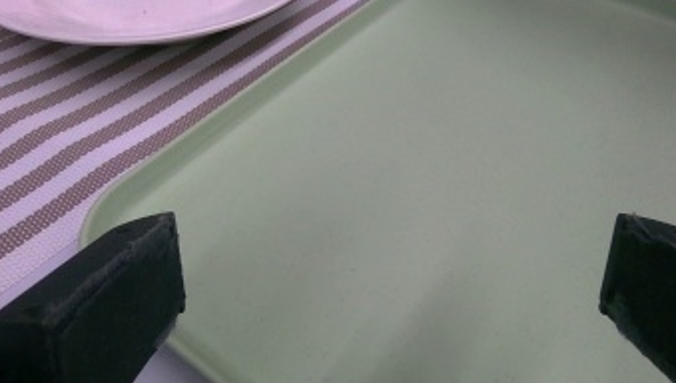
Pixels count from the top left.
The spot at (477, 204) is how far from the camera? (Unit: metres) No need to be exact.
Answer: 0.20 m
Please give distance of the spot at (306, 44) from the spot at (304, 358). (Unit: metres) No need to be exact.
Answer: 0.20 m
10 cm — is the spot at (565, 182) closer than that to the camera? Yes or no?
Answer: No
